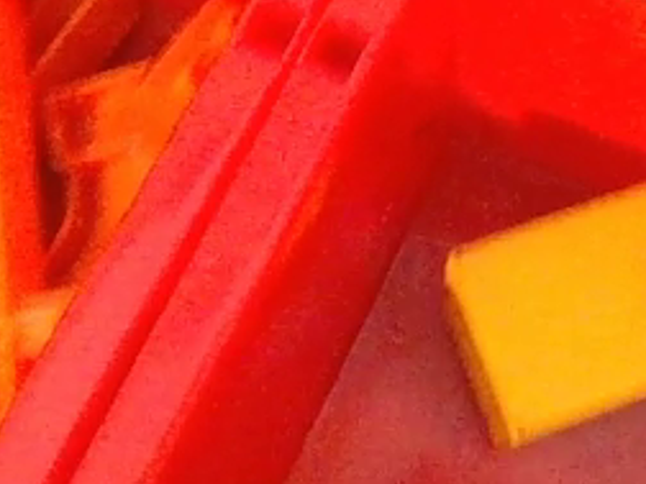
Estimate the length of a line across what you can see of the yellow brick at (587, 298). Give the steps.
Actual size ~ 3.4 cm
Opposite edges: (556, 213), (626, 405)
Size in pixels = sqrt((626 - 556)**2 + (405 - 213)**2) = 204 px
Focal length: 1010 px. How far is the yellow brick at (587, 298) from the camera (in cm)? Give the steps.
Distance = focal length * actual size / size in pixels = 1010 * 3.4 / 204 = 16.8 cm
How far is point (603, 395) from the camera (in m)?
0.159
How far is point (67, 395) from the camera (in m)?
0.120
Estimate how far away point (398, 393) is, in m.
0.193
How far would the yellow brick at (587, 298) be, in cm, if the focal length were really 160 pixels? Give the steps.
Distance = focal length * actual size / size in pixels = 160 * 3.4 / 204 = 2.7 cm
